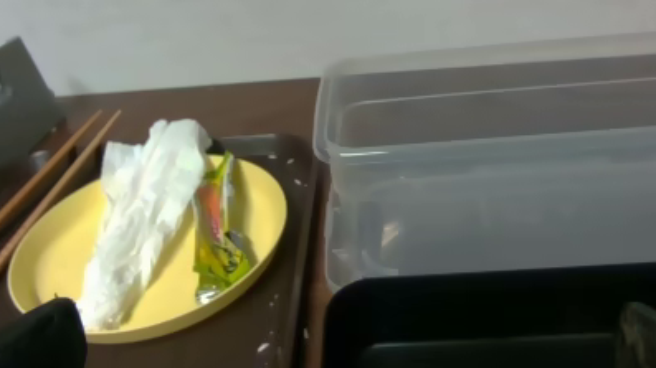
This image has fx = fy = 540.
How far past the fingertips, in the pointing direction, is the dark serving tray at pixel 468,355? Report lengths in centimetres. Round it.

Roughly 14 cm

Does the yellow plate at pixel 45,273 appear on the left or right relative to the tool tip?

Left

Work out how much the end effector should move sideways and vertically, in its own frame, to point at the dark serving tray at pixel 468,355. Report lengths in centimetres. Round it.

Right: 7 cm, down: 14 cm

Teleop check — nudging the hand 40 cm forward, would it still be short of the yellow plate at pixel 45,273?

No

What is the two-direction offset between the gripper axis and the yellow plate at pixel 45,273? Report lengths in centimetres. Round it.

Left: 20 cm, down: 15 cm

